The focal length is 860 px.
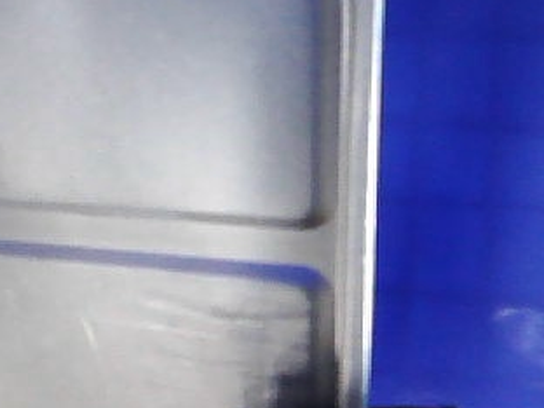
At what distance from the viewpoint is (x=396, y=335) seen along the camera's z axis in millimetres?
270

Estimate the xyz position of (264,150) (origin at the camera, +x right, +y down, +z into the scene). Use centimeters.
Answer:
(-0.1, -0.8, 12.9)

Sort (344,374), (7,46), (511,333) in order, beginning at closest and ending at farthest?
(344,374)
(7,46)
(511,333)

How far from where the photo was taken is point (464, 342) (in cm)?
26.7

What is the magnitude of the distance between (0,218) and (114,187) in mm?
21

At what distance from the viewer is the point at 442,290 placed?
27.1cm

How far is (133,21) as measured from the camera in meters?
0.134

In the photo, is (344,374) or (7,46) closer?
(344,374)

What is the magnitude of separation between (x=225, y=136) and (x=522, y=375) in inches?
6.59

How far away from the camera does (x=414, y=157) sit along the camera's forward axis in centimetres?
28.1

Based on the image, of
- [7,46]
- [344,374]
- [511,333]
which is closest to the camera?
[344,374]

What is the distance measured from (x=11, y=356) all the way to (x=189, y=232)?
0.038 meters

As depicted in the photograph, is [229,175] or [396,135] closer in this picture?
[229,175]

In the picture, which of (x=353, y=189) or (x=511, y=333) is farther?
(x=511, y=333)

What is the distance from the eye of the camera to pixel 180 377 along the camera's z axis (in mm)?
137

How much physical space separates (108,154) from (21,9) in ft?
0.086

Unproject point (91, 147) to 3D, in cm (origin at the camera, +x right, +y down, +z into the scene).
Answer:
(-2.8, -0.9, 13.9)

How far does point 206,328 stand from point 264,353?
0.010 meters

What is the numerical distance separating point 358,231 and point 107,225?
0.043 metres

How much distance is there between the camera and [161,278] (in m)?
0.137

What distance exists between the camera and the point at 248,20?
5.01 inches

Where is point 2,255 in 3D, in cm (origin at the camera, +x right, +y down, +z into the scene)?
(-4.4, 0.8, 14.5)

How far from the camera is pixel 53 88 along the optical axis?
14.0 centimetres
